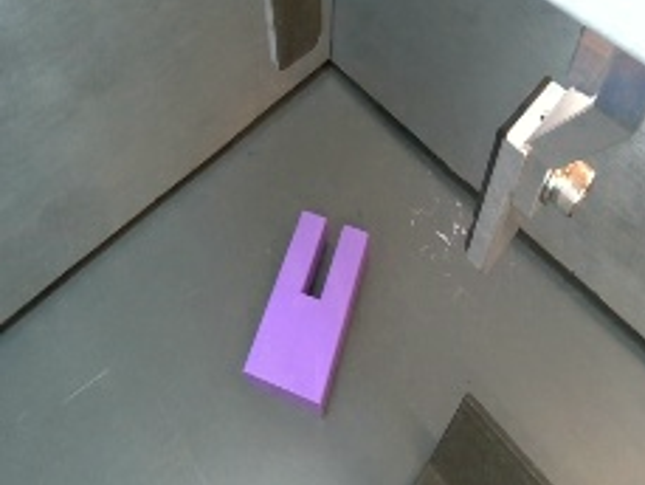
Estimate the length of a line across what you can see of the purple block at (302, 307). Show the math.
Actual size: about 5.3 cm
Edges: (271, 297), (348, 323)
Size in pixels = sqrt((348 - 271)^2 + (323 - 297)^2) = 81 px
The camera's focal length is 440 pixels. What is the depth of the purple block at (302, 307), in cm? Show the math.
Depth = focal length * actual size / size in pixels = 440 * 5.3 / 81 = 28.8 cm
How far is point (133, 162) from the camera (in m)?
0.339
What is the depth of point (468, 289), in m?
0.322
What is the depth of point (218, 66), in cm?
36.9
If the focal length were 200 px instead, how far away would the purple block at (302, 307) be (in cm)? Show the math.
Depth = focal length * actual size / size in pixels = 200 * 5.3 / 81 = 13.1 cm
